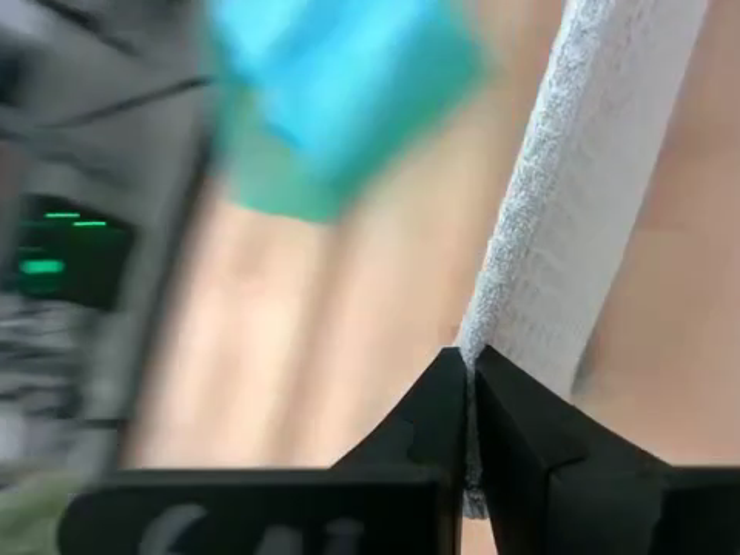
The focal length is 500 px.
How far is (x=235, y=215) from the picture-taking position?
493mm

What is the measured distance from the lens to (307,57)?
1.243 ft

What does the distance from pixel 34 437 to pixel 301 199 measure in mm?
3149

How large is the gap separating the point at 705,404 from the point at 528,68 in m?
0.21

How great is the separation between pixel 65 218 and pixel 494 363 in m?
2.92

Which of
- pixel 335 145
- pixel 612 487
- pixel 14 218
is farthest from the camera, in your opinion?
pixel 14 218

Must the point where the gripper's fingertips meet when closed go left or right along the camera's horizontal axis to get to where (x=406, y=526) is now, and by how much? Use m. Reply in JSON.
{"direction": "left", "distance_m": 0.018}

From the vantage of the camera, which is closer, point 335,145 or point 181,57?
point 335,145

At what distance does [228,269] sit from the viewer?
475mm

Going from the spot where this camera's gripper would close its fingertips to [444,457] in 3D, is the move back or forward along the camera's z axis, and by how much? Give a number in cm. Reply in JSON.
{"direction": "back", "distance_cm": 4.7}

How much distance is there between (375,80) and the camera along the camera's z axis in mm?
330

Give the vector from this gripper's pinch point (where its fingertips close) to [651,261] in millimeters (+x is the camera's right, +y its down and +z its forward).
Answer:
(107, -27, 107)

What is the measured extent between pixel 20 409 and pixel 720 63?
3.35m

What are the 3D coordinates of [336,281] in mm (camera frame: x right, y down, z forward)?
(-23, 3, 364)

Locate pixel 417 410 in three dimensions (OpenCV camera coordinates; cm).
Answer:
(0.7, 2.0, 7.4)

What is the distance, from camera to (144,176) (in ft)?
9.63

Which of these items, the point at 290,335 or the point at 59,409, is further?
the point at 59,409

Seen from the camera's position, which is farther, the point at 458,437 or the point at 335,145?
the point at 335,145

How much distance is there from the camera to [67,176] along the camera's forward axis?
2.82m

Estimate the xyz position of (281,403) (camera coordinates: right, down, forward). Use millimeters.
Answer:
(-64, 93, 376)

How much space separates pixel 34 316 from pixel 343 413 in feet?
9.58

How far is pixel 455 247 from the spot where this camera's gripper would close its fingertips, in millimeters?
194

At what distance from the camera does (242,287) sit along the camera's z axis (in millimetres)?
451

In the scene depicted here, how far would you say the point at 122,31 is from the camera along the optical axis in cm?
316.9

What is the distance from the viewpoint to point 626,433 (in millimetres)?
205

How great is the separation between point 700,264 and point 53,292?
2999 millimetres

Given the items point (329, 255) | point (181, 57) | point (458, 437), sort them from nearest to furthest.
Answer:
point (458, 437) < point (329, 255) < point (181, 57)
